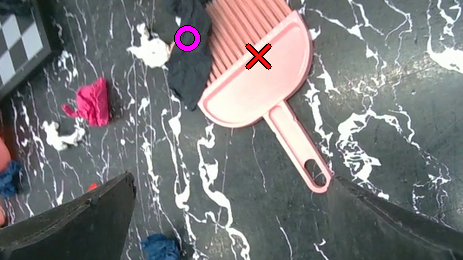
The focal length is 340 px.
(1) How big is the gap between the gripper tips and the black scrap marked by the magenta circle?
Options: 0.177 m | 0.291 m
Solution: 0.177 m
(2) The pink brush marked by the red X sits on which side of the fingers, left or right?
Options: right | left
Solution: right
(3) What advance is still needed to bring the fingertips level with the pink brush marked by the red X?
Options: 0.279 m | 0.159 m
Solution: 0.159 m
